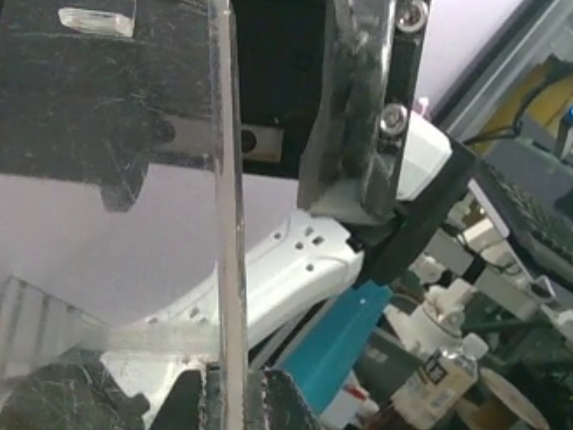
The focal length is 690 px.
<question>is the surface at (x=530, y=7) closer than 90 cm to the camera
(Y/N)</question>
<answer>Y</answer>
<question>is the surface at (x=332, y=292) closer than 22 cm to the camera
(Y/N)</question>
<answer>N</answer>
<question>is the surface at (x=44, y=263) closer than 20 cm to the camera
(Y/N)</question>
<answer>Y</answer>
